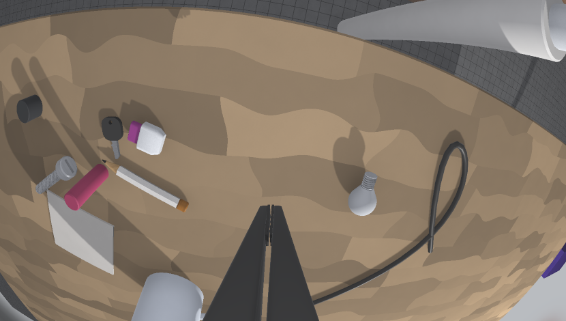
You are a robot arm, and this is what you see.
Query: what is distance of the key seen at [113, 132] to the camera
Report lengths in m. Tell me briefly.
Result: Roughly 0.182 meters.
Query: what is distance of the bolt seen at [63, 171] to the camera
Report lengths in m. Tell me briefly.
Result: Roughly 0.174 meters.
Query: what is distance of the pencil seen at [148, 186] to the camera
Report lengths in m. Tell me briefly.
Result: Roughly 0.202 meters.
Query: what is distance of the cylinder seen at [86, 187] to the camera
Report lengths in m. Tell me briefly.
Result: Roughly 0.166 meters.
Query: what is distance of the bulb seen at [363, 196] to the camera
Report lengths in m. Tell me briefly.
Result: Roughly 0.204 meters.
